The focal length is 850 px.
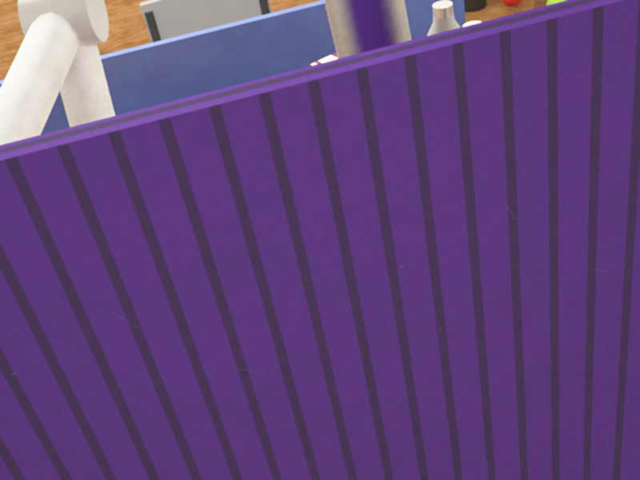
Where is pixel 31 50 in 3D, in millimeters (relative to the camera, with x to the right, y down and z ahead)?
(-381, -251, 1117)

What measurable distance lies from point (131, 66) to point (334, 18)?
42.17 inches

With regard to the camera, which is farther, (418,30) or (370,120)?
(418,30)

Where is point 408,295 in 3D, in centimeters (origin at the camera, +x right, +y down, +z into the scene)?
(6.3, 3.9, 59.9)

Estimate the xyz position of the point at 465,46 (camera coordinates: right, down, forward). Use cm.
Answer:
(8.6, -11.5, 50.0)

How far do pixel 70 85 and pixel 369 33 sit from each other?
603 mm

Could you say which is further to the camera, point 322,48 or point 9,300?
point 322,48

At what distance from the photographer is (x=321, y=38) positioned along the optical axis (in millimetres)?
1789

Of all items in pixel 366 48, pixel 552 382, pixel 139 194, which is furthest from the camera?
pixel 366 48

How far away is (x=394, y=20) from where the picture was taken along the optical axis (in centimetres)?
74.5

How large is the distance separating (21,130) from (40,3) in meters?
0.205

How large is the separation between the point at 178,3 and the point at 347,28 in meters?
2.168

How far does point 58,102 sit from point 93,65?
58.3 centimetres

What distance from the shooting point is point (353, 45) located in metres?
0.754

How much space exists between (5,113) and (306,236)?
2.167 ft

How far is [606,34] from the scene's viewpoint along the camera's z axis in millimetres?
517

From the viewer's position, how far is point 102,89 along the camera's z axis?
1.216 metres

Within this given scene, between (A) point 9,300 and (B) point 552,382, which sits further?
(B) point 552,382

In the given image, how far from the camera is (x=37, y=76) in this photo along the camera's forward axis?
110.0 centimetres

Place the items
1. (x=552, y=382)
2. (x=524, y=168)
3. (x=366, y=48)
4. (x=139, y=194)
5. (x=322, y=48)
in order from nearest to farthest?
(x=139, y=194) < (x=524, y=168) < (x=552, y=382) < (x=366, y=48) < (x=322, y=48)

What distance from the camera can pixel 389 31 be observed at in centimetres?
74.6

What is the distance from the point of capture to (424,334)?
2.044ft

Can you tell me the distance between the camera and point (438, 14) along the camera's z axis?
126.1 centimetres
